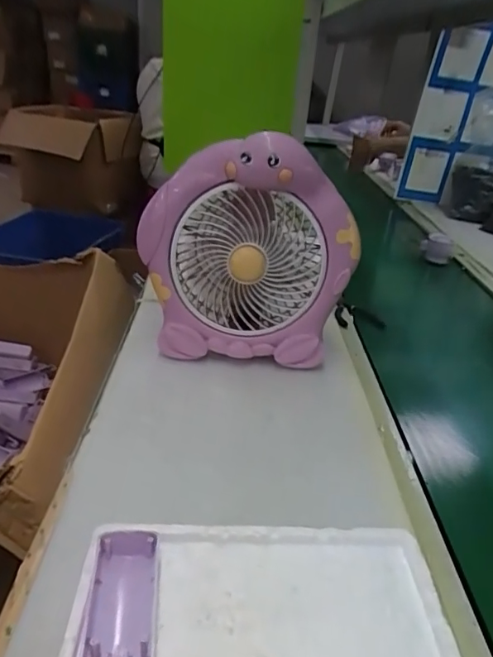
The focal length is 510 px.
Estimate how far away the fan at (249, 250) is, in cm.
65.1
